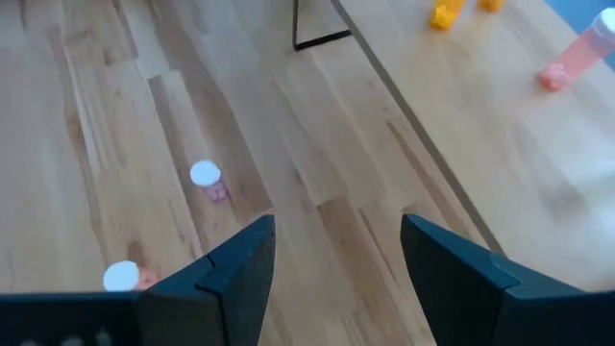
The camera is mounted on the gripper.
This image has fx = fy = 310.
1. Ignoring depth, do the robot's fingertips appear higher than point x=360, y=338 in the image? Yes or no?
yes
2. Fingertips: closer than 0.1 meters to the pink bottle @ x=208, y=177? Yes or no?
no
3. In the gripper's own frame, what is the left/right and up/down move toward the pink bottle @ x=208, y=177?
left by 0.114 meters / down by 0.053 meters
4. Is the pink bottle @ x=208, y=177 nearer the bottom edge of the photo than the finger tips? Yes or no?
no
